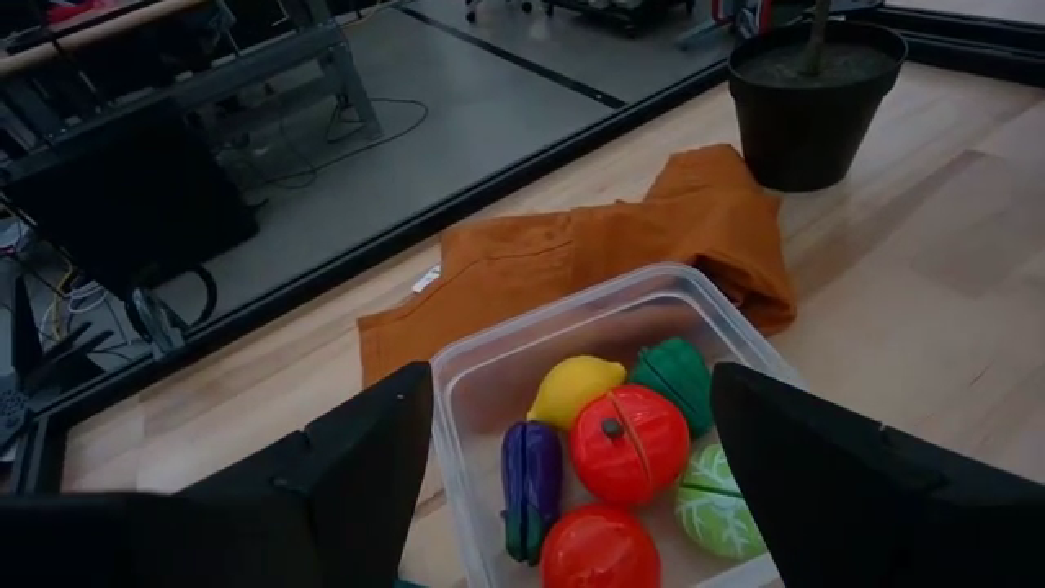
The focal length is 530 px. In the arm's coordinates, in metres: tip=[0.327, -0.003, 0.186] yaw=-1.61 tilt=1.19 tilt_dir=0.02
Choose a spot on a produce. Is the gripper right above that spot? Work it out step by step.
Produce: pixel (629, 445)
Going straight down, the gripper lands: below the image
Error right in the image ~ 0.019 m
Error up in the image ~ 0.069 m
Image right, in the arm's axes = (cos(yaw), sin(yaw)) = (cos(-1.61), sin(-1.61)) = (-0.039, -0.999)
Image up, in the arm's axes = (-sin(yaw), cos(yaw)) = (0.999, -0.039)
Move = error right * image right + error up * image up = 0.019 * (-0.039, -0.999) + 0.069 * (0.999, -0.039) = (0.068, -0.022) m
Goal = tip + move = (0.327, -0.003) + (0.068, -0.022) = (0.395, -0.025) m
Length of the move = sqrt(0.068**2 + (-0.022)**2) = 0.071 m
Lined up (within 0.02 m)? 0.071 >= 0.02, so no
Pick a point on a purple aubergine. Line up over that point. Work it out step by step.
Purple aubergine: pixel (531, 479)
Going straight down, the gripper lands: below the image
Error right in the image ~ -0.031 m
Error up in the image ~ 0.071 m
Image right, in the arm's axes = (cos(yaw), sin(yaw)) = (cos(-1.61), sin(-1.61)) = (-0.039, -0.999)
Image up, in the arm's axes = (-sin(yaw), cos(yaw)) = (0.999, -0.039)
Move = error right * image right + error up * image up = -0.031 * (-0.039, -0.999) + 0.071 * (0.999, -0.039) = (0.072, 0.028) m
Goal = tip + move = (0.327, -0.003) + (0.072, 0.028) = (0.399, 0.025) m
Length of the move = sqrt(0.072**2 + 0.028**2) = 0.077 m
Lined up already (within 0.02 m)? 0.077 >= 0.02, so no
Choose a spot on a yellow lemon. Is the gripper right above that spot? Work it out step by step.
Yellow lemon: pixel (575, 389)
Going straight down, the gripper lands: below the image
Error right in the image ~ -0.004 m
Error up in the image ~ 0.116 m
Image right, in the arm's axes = (cos(yaw), sin(yaw)) = (cos(-1.61), sin(-1.61)) = (-0.039, -0.999)
Image up, in the arm's axes = (-sin(yaw), cos(yaw)) = (0.999, -0.039)
Move = error right * image right + error up * image up = -0.004 * (-0.039, -0.999) + 0.116 * (0.999, -0.039) = (0.116, -0.001) m
Goal = tip + move = (0.327, -0.003) + (0.116, -0.001) = (0.443, -0.004) m
Length of the move = sqrt(0.116**2 + (-0.001)**2) = 0.116 m
Lined up (within 0.02 m)? 0.116 >= 0.02, so no
